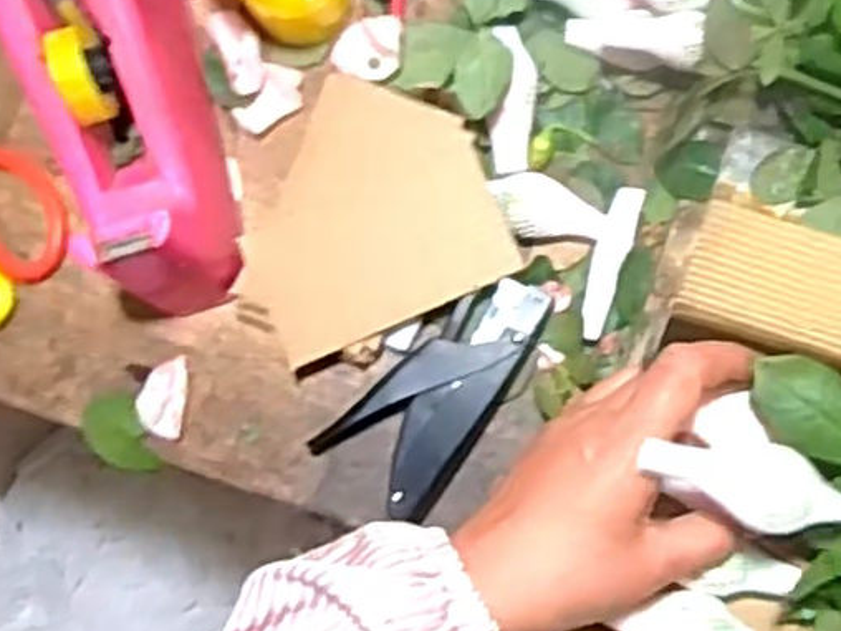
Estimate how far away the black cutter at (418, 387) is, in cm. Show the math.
Edges: (558, 298), (383, 507)
True size across the line of sight ≈ 15.1 cm
Apparent size = √((558 − 383)² + (507 − 298)²) = 273 px
Focal length ≈ 1070 px
Distance = focal length × true size / apparent size = 1070 × 15.1 / 273 = 59.2 cm
